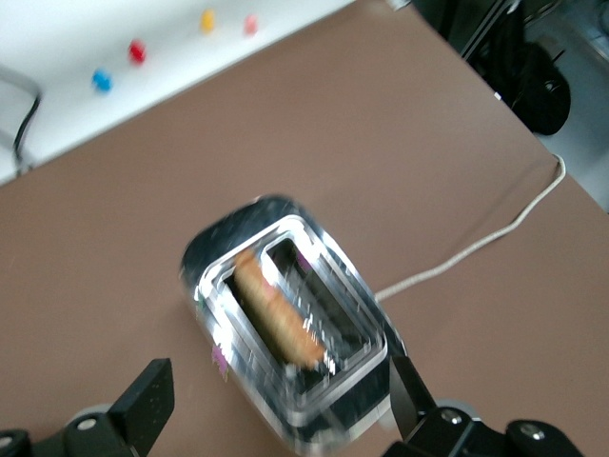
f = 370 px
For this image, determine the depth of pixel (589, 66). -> Its depth is about 66.5in.
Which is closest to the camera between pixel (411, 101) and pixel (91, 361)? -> It's pixel (91, 361).
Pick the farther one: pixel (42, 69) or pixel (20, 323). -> Pixel (42, 69).
